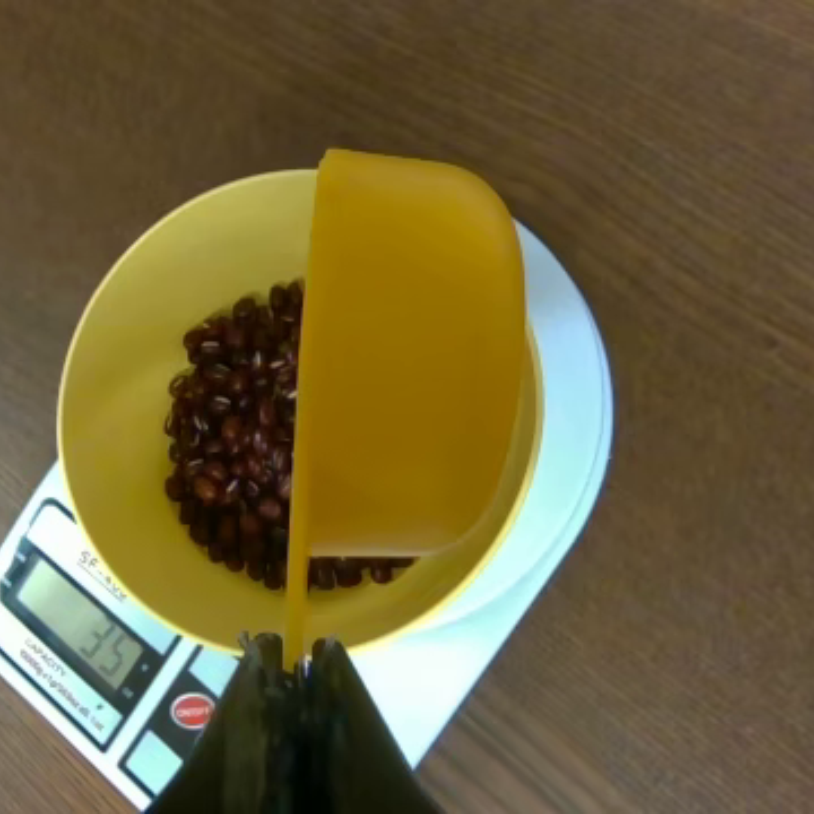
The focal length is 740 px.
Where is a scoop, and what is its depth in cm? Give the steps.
Pixel: (410, 362)
Endpoints: (299, 406), (513, 426)
Span in the image = sqrt((513 - 299)^2 + (426 - 406)^2) = 215 px
True span ≈ 3.1 cm
Depth = focal length * true span / span in the image = 740 * 3.1 / 215 = 10.7 cm
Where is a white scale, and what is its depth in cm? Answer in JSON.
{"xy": [123, 681], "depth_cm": 23.9}
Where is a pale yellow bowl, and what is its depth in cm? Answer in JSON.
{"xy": [224, 247], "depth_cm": 20.7}
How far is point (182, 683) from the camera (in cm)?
23.3
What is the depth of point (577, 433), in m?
0.21
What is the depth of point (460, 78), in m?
0.28
